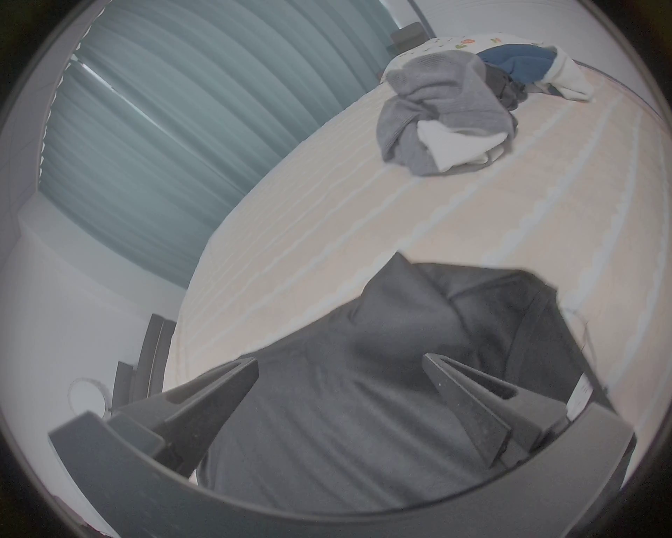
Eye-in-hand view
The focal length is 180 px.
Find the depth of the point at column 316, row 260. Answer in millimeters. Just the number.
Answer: 272
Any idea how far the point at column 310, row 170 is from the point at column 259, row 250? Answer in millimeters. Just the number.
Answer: 293
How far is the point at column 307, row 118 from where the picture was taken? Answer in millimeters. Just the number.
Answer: 1024
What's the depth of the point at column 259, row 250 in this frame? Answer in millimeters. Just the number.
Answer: 429
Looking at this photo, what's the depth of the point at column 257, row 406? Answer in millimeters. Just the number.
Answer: 198
